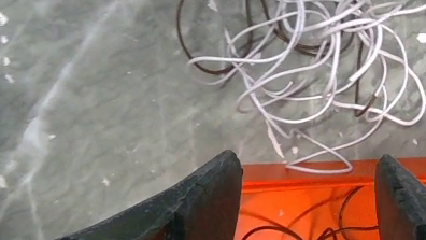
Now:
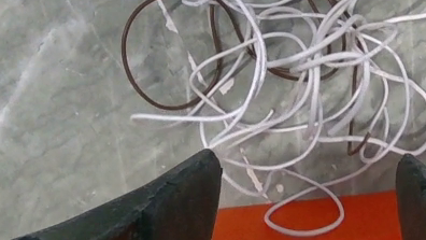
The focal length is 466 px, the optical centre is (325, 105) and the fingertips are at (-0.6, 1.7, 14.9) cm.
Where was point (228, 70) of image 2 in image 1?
[256, 45]
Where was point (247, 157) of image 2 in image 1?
[271, 114]
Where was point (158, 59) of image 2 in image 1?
[200, 32]
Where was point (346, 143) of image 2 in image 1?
[353, 110]
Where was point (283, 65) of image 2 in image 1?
[303, 40]
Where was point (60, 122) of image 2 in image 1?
[114, 79]
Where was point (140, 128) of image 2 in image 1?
[181, 89]
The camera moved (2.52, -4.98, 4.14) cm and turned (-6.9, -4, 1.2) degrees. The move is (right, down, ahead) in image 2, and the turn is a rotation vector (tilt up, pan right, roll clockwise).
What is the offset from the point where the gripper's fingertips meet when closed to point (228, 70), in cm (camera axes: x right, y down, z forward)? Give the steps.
Same point in image 1: (256, 45)
Lens distortion: small
With the camera's turn undone = (256, 45) rotated by (6.9, 4, -1.2) degrees = (286, -11)
Parallax in y = -11 - 70 = -81 px
Pixels from centre = -11 - 105 = -116 px
Depth = (focal length · move down - pixels from centre · move ahead) / parallax = (466 · (-4.98) - (-116) · 4.14) / (-81) = (-2320.68 - (-480.24)) / (-81) = -1840.44 / (-81) = 22.7 cm
Right of the camera = (x - centre x) · depth / focal length = (228 - 325) · 22.7 / 466 = -4.7 cm
Down from the camera = (y - centre y) · depth / focal length = (70 - 105) · 22.7 / 466 = -1.7 cm
Offset = (right, down, depth) - fingertips = (-4.7, -1.7, 22.7) - (-0.6, 1.7, 14.9) = (-4.1, -3.4, 7.8) cm
Is that point where the fingertips would close? no
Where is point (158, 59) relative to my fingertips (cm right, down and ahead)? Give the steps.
Same point in image 1: (200, 32)
Lens distortion: small
With the camera's turn undone = (200, 32) rotated by (6.9, 4, -1.2) degrees = (229, -23)
Parallax in y = -23 - 59 = -82 px
Pixels from centre = -23 - 105 = -128 px
Depth = (focal length · move down - pixels from centre · move ahead) / parallax = (466 · (-4.98) - (-128) · 4.14) / (-82) = (-2320.68 - (-529.92)) / (-82) = -1790.76 / (-82) = 21.8 cm
Right of the camera = (x - centre x) · depth / focal length = (158 - 325) · 21.8 / 466 = -7.8 cm
Down from the camera = (y - centre y) · depth / focal length = (59 - 105) · 21.8 / 466 = -2.2 cm
Offset = (right, down, depth) - fingertips = (-7.8, -2.2, 21.8) - (-0.6, 1.7, 14.9) = (-7.2, -3.9, 6.9) cm
Is that point where the fingertips would close? no
